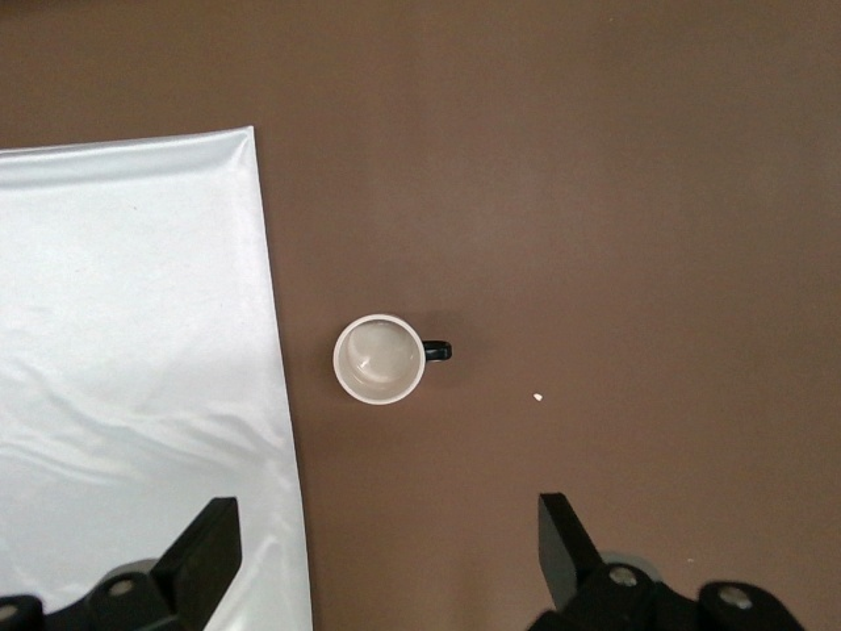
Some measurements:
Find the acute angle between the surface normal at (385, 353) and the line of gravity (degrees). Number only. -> 2
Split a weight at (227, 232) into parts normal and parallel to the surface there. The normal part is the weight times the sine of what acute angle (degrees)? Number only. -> 89
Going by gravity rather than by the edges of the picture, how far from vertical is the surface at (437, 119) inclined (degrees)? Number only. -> 90
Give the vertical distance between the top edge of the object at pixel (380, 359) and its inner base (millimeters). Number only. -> 87
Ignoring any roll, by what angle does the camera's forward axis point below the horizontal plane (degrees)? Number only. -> 85
